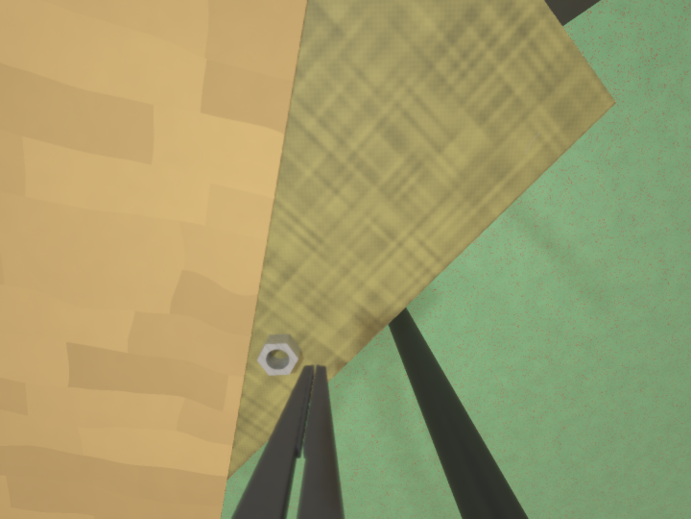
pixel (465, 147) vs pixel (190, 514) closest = pixel (465, 147)
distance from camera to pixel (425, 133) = 134 mm
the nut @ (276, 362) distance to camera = 159 mm
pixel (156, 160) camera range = 132 mm
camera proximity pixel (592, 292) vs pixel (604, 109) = pixel (604, 109)
